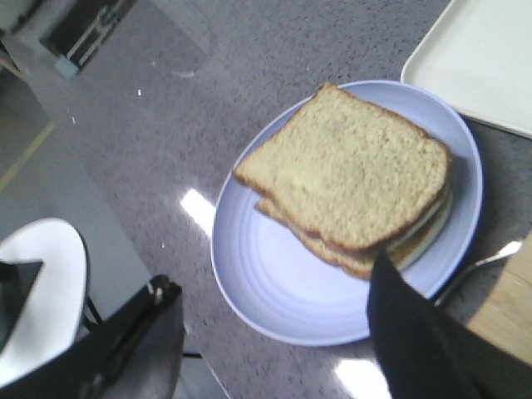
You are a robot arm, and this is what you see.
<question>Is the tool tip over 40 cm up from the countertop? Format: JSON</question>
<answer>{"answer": false}</answer>
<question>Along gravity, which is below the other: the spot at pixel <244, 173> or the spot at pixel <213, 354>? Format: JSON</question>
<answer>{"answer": "spot at pixel <213, 354>"}</answer>
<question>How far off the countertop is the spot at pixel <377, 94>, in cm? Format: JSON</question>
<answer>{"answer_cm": 2.5}</answer>
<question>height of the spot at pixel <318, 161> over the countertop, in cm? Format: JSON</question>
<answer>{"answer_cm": 5.8}</answer>
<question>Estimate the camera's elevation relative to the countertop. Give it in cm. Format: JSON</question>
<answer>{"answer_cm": 26.9}</answer>
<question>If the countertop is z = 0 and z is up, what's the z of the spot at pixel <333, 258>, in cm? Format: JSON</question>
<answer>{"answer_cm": 2.3}</answer>
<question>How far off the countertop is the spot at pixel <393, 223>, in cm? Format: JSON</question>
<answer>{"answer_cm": 5.1}</answer>
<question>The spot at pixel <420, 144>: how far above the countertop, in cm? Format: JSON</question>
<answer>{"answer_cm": 4.9}</answer>
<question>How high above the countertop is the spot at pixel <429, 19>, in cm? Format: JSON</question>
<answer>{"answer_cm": 0.0}</answer>
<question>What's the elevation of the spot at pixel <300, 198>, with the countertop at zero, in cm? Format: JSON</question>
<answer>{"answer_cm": 6.1}</answer>
